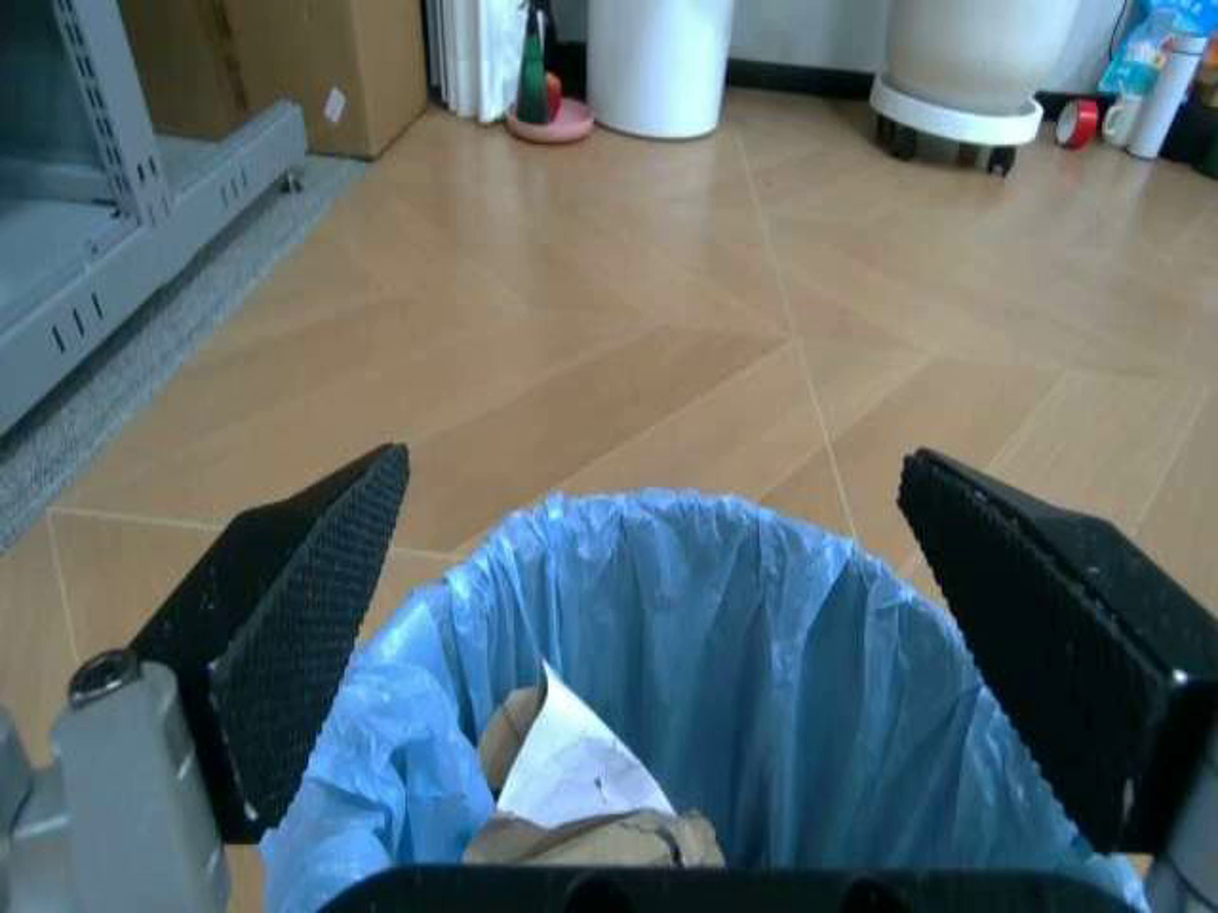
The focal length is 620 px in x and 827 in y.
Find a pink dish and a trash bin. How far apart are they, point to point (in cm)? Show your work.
Pink dish: at (573, 124), depth ≈ 145.1 cm
Trash bin: at (657, 52), depth ≈ 141.2 cm
Gap across the image ≈ 22.2 cm
Depth gap = 145.1 − 141.2 = 3.9 cm
Straight-line distance = √(gap across the image² + depth gap²) = √(22.2² + 3.9²) = 22.5 cm
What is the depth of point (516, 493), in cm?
65.5
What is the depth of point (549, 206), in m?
1.181
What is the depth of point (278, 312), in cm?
87.0
